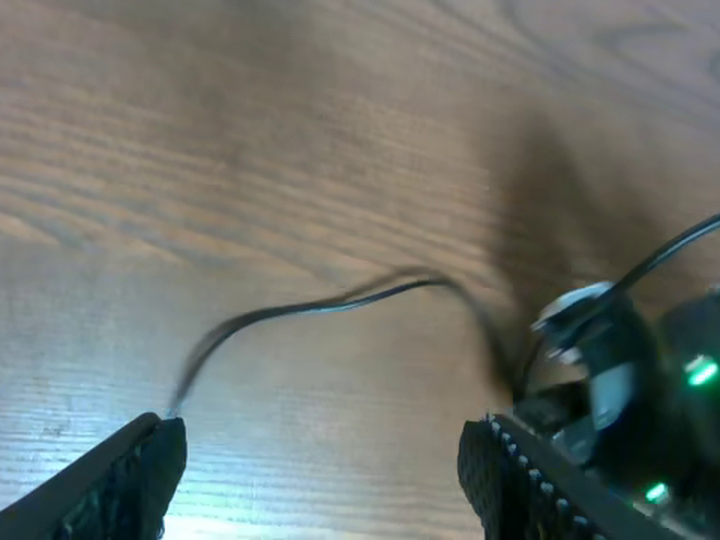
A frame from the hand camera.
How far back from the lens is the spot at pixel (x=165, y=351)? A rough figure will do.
It's roughly 0.30 m from the lens.

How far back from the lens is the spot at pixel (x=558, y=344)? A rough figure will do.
It's roughly 0.31 m from the lens.

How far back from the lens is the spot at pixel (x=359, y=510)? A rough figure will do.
It's roughly 0.35 m from the lens.

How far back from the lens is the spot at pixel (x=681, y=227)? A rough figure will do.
It's roughly 0.47 m from the lens.

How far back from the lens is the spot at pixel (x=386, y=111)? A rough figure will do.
It's roughly 0.36 m from the lens.

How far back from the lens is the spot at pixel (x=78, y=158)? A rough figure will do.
It's roughly 0.28 m from the lens.

